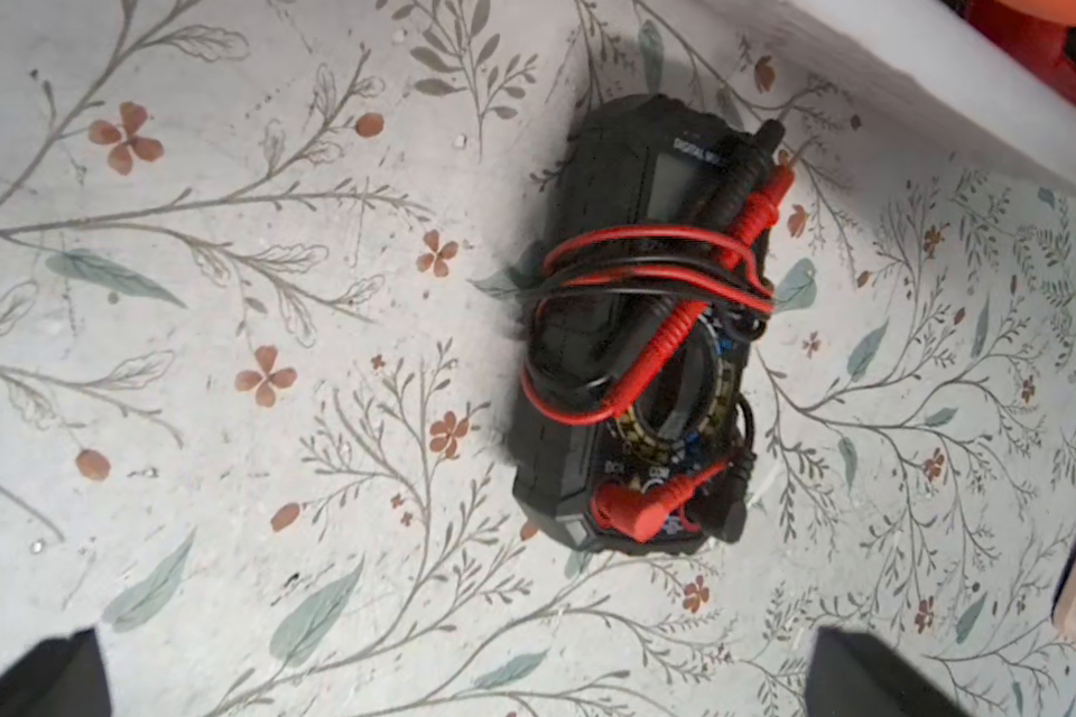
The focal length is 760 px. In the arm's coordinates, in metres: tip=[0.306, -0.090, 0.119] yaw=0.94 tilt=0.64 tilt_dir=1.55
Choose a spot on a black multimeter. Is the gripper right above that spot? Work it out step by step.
Black multimeter: pixel (660, 156)
Where the gripper would land: (223, 421)
Gap right in the picture ≈ 0.113 m
Gap up in the picture ≈ 0.060 m
Picture right, in the arm's axes = (cos(yaw), sin(yaw)) = (cos(0.94), sin(0.94)) = (0.590, 0.808)
Picture up, in the arm's axes = (-sin(yaw), cos(yaw)) = (-0.808, 0.590)
Move = gap right × picture right + gap up × picture up = 0.113 × (0.590, 0.808) + 0.060 × (-0.808, 0.590) = (0.018, 0.127) m
New position = tip + move = (0.306, -0.090) + (0.018, 0.127) = (0.324, 0.037) m
Length of the move = √(0.018² + 0.127²) = 0.128 m
Lined up (within 0.02 m)? 0.128 ≥ 0.02, so no
